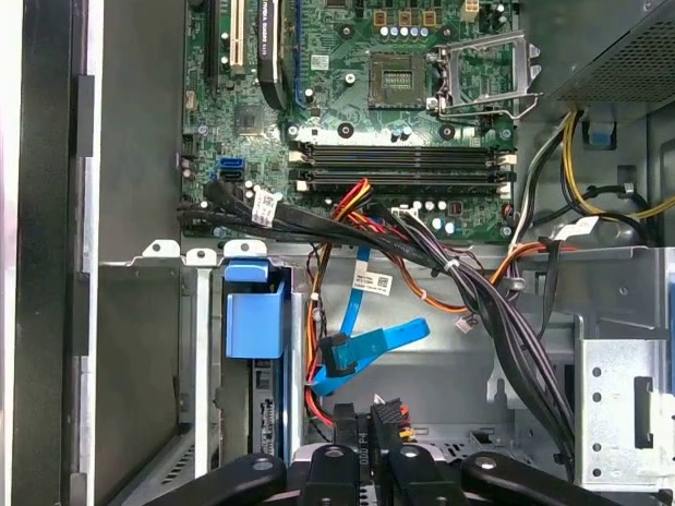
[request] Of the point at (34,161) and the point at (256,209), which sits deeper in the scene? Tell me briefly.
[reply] My answer is the point at (256,209).
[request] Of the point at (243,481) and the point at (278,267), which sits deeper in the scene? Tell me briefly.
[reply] My answer is the point at (278,267).
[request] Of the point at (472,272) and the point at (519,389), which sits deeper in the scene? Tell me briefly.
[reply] My answer is the point at (472,272).
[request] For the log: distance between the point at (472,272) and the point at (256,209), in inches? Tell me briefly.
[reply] 5.1 in or so.
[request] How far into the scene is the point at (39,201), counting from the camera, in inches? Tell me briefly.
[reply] It's roughly 6.2 in from the lens.
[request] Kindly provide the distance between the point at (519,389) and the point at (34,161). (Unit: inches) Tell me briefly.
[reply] Roughly 9.0 in.
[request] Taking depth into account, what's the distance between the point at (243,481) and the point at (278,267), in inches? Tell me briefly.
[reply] It comes to 3.7 in.
